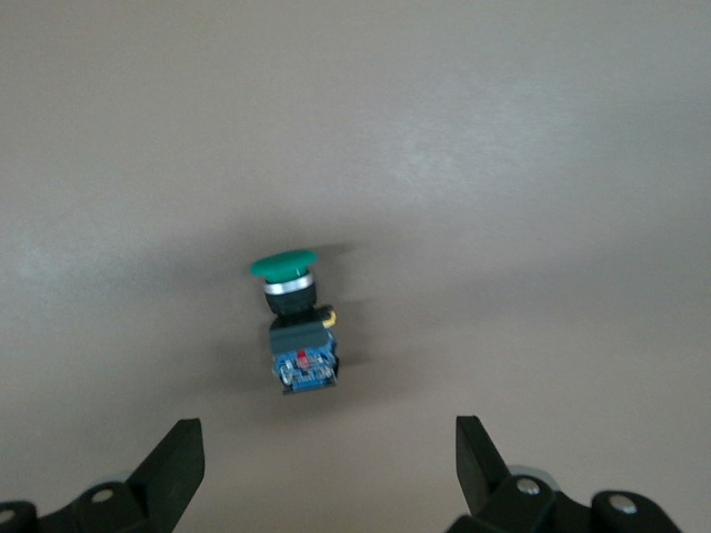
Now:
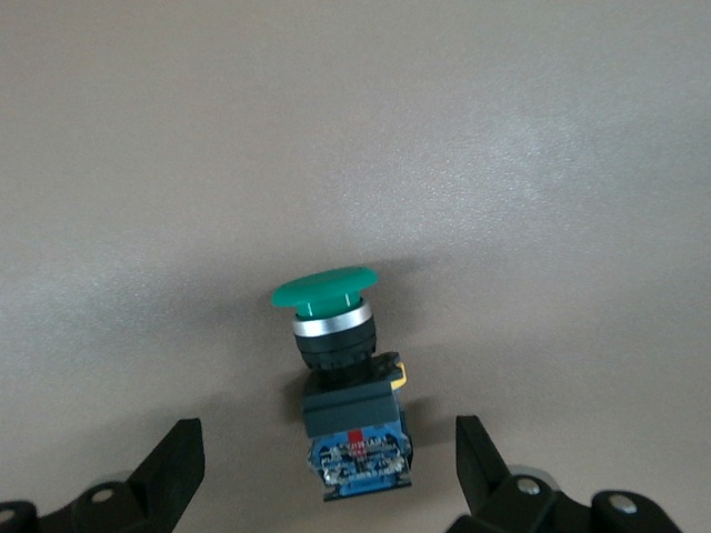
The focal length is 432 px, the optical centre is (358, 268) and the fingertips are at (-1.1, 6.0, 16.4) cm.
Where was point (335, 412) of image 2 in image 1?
[289, 340]
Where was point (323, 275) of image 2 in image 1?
[283, 255]
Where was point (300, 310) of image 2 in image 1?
[268, 278]
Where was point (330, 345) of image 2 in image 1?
[286, 300]
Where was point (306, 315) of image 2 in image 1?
[271, 281]
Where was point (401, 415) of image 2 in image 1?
[331, 342]
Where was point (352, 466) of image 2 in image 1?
[300, 373]
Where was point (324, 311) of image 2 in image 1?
[283, 278]
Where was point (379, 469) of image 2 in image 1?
[316, 375]
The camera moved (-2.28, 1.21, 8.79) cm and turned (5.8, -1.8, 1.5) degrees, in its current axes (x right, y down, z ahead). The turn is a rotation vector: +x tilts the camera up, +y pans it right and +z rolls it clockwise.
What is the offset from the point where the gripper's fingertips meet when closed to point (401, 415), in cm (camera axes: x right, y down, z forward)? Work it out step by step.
Same point in image 1: (331, 342)
Lens distortion: small
With the camera's turn undone = (331, 342) rotated by (-5.8, 1.8, -1.5) degrees = (347, 388)
Parallax in x = 347 - 401 = -54 px
Pixels from centre = 347 - 358 = -11 px
Depth = (focal length × move right - pixels from centre × move ahead) / parallax = (432 × (-2.28) - (-11) × 8.79) / (-54) = (-984.96 - (-96.69)) / (-54) = -888.27 / (-54) = 16.4 cm
Right of the camera = (x - centre x) × depth / focal length = (401 - 358) × 16.4 / 432 = 1.6 cm
Down from the camera = (y - centre y) × depth / focal length = (415 - 268) × 16.4 / 432 = 5.6 cm
Offset = (right, down, depth) - fingertips = (1.6, 5.6, 16.4) - (-1.1, 6.0, 16.4) = (2.7, -0.4, 0.0) cm
Would the fingertips close on that exact spot? maybe
